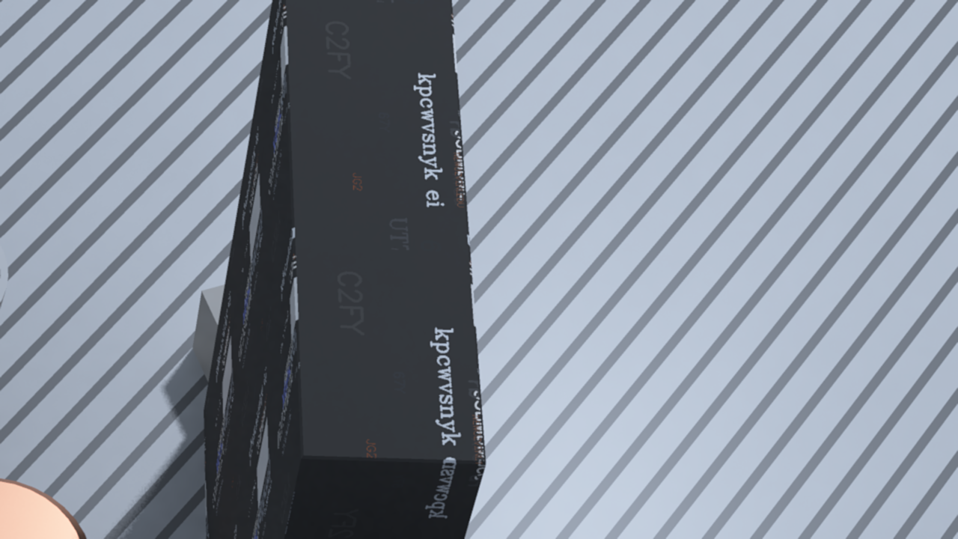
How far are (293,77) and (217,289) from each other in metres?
0.28

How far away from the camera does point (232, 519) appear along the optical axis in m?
1.36

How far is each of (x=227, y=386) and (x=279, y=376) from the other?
0.618ft

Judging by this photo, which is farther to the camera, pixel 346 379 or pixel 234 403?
pixel 234 403

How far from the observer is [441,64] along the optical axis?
1.25 meters

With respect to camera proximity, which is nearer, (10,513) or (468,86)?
(10,513)

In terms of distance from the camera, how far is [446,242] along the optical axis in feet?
3.95

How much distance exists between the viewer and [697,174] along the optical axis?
5.326ft

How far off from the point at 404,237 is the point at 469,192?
15.65 inches

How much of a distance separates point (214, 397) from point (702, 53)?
331mm

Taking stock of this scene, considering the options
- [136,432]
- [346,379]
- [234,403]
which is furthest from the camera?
[136,432]

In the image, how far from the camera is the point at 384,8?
125.8 centimetres

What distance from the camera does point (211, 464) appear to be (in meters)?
1.46

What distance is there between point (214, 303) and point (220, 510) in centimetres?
11.0

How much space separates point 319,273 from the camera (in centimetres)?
118.8

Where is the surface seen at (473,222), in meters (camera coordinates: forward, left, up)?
(1.588, 0.002, 0.021)

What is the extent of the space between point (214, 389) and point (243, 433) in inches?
5.10

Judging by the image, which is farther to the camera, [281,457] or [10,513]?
[10,513]

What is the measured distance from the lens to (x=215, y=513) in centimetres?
143.4

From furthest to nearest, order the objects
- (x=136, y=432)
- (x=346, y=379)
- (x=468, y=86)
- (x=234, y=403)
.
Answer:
(x=468, y=86), (x=136, y=432), (x=234, y=403), (x=346, y=379)

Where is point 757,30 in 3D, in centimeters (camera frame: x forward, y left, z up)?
(167.9, -13.0, 11.2)

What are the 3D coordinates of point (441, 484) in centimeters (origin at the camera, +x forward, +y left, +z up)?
(116.4, 1.2, -7.0)

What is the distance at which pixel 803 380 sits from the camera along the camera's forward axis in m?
1.57
